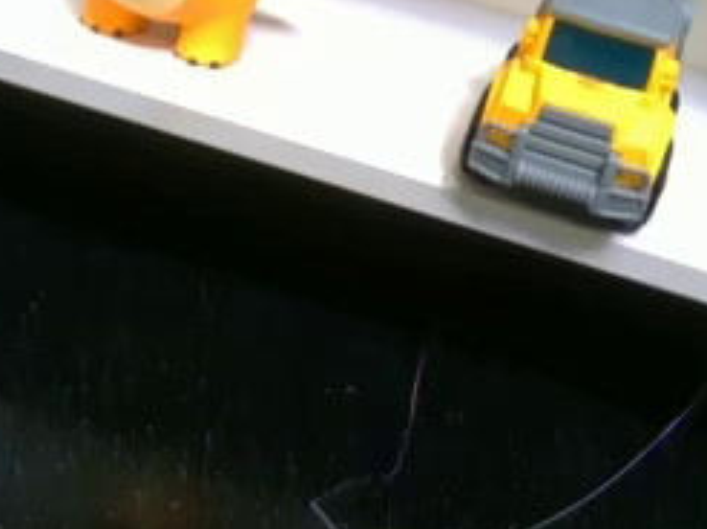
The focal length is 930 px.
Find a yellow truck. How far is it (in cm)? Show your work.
Pixel: (567, 145)
Edge pixels: (513, 51), (677, 106)
Apparent span = sqrt((677 - 513)^2 + (106 - 51)^2) = 173 px
Real span: about 5.1 cm
Distance = focal length * real span / apparent span = 930 * 5.1 / 173 = 27.4 cm
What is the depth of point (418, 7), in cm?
44.0
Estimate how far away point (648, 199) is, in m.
0.264
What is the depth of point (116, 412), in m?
0.321
